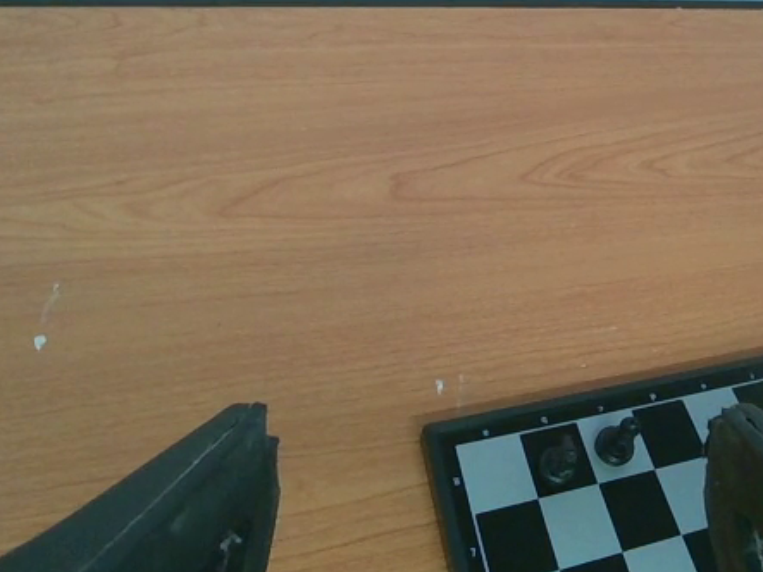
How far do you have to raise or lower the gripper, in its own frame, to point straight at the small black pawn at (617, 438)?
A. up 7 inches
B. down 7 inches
B
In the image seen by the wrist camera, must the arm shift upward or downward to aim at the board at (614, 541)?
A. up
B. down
B
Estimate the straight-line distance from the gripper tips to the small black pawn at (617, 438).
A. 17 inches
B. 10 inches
B
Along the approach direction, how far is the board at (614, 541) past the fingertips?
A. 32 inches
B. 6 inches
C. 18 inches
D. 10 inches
B
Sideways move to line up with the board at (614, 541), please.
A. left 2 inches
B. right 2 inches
B
